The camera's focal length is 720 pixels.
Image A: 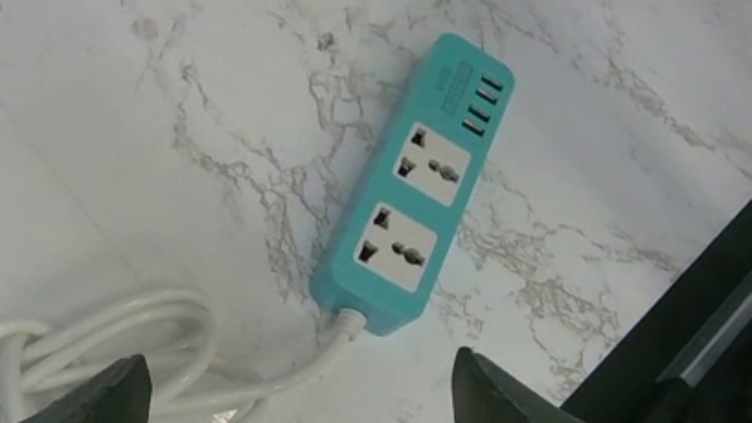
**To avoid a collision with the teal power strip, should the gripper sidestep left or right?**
left

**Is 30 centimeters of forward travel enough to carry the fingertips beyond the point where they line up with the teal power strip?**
yes

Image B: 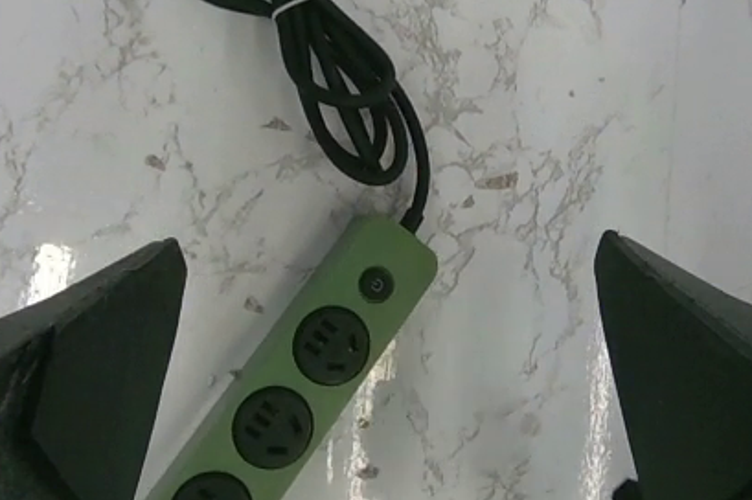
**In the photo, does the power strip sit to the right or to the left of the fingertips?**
left

